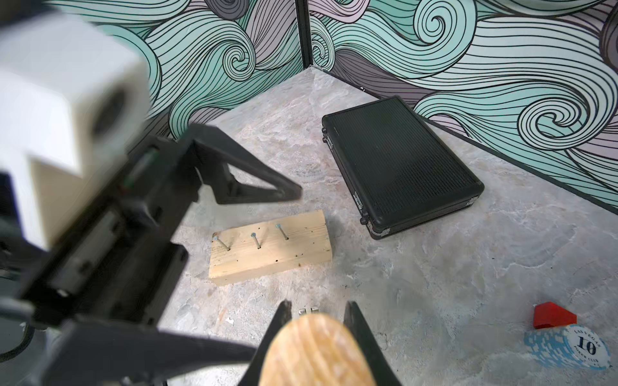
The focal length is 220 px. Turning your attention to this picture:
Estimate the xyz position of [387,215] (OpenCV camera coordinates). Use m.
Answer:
(0.122, 0.038, 0.362)

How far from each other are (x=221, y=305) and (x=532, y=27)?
71.4 centimetres

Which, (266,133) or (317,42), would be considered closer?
(266,133)

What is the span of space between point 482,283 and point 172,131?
2.708ft

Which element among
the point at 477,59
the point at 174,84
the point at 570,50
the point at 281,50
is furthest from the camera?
the point at 281,50

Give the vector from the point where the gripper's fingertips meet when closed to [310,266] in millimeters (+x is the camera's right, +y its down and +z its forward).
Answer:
(-7, 73, 289)

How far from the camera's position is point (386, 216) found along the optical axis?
361 millimetres

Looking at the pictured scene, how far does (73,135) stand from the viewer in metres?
0.060

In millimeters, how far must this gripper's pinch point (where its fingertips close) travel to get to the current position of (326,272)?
293

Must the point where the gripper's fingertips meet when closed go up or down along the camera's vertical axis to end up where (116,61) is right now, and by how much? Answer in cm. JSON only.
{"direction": "up", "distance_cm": 8.6}

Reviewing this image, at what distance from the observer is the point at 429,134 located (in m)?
0.467

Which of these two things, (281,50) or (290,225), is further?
(281,50)

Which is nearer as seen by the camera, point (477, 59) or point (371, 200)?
point (371, 200)

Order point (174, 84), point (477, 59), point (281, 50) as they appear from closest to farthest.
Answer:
point (477, 59)
point (174, 84)
point (281, 50)

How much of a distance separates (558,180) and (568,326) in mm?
360

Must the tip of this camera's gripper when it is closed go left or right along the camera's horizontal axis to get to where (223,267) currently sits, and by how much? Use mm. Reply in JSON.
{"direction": "left", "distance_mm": 150}

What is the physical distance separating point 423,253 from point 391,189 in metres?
0.119

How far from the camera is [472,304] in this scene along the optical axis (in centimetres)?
33.7

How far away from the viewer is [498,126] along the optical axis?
513 mm

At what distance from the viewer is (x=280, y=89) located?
28.68 inches

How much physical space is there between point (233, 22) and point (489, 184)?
2.524 feet

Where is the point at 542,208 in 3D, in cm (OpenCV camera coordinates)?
(44.3, 3.2, 42.0)

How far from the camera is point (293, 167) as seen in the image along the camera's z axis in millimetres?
519

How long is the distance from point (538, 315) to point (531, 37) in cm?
44.8

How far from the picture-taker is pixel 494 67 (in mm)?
462

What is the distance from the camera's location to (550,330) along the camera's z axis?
27.4 cm

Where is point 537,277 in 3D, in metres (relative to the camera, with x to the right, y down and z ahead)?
(0.364, 0.131, 0.353)
